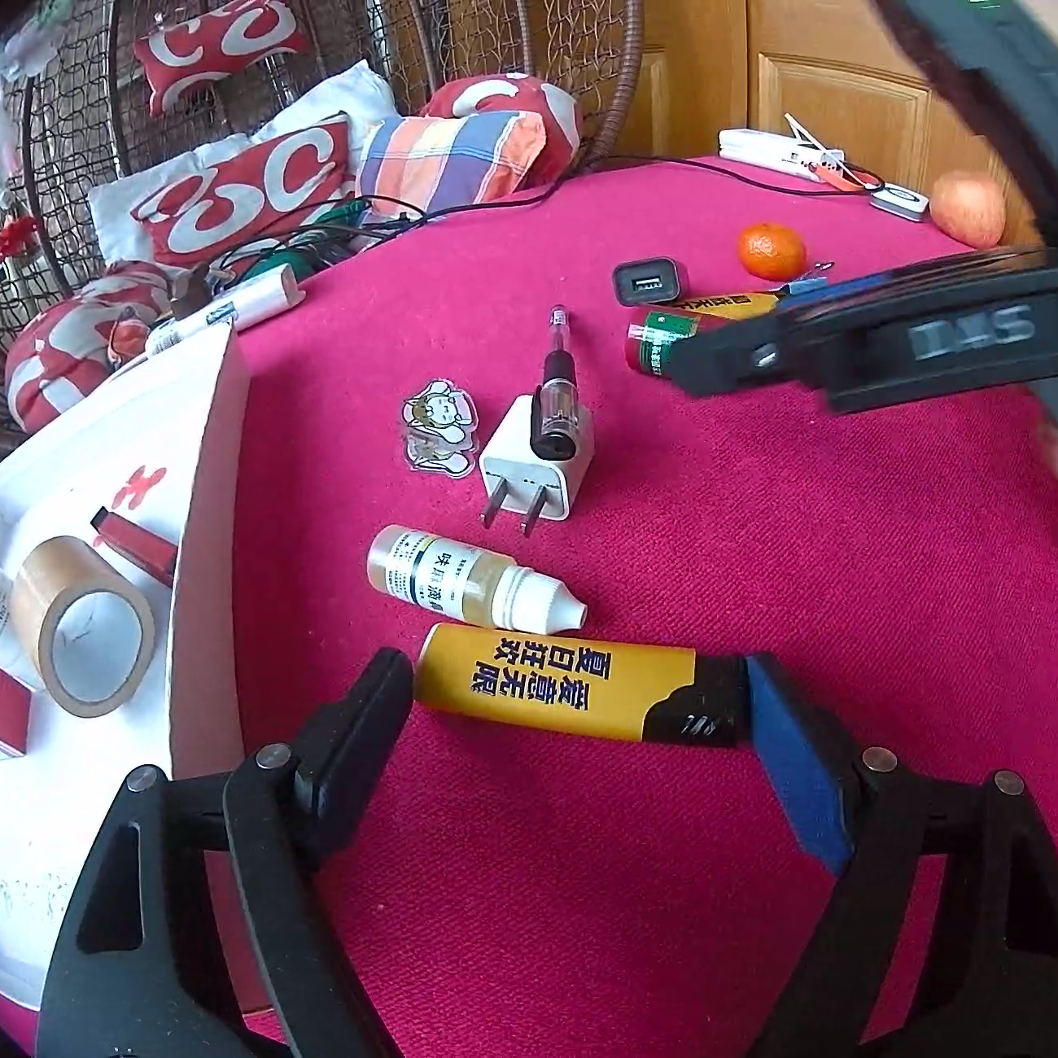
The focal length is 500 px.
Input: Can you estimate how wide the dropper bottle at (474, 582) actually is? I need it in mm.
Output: 19 millimeters
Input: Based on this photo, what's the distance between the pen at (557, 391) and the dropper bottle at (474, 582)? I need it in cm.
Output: 5.5 centimeters
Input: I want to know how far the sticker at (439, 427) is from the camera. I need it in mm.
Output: 164 millimeters
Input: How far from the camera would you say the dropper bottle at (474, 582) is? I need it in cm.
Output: 12.1 centimeters
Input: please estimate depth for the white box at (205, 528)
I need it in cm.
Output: 12.9 centimeters
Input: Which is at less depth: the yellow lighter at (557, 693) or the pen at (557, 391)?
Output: The yellow lighter
